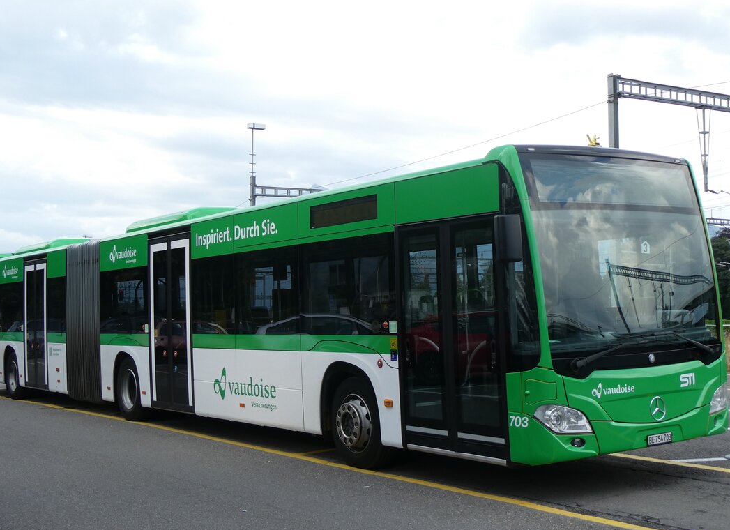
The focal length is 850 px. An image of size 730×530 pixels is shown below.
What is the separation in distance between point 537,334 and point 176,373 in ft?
23.2

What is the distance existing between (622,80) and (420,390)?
15.8 m

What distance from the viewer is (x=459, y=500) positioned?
7.46 meters

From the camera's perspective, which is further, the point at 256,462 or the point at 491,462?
the point at 256,462

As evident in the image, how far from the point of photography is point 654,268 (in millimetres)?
7625

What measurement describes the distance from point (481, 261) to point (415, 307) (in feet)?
3.28

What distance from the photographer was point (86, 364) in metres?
15.5

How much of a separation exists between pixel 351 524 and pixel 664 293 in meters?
3.43

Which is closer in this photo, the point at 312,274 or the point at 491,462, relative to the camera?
the point at 491,462

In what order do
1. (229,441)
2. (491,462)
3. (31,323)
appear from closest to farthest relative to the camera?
(491,462) → (229,441) → (31,323)

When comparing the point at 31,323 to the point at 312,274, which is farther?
the point at 31,323

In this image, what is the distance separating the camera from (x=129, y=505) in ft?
24.9

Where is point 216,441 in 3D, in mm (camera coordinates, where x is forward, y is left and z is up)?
(11660, 2044, -2423)

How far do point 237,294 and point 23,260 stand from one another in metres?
8.95

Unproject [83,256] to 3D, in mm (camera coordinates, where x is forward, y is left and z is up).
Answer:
(15707, 5211, 161)

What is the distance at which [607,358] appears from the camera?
7161mm

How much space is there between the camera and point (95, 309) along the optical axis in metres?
15.1

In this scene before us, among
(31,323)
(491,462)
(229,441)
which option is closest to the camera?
(491,462)

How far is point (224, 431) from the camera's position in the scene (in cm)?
1271

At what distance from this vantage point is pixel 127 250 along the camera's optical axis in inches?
555

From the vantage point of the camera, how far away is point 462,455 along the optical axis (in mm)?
7623

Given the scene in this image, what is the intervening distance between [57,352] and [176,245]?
5.60 m

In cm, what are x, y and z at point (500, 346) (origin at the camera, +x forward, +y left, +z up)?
(720, -115, -70)
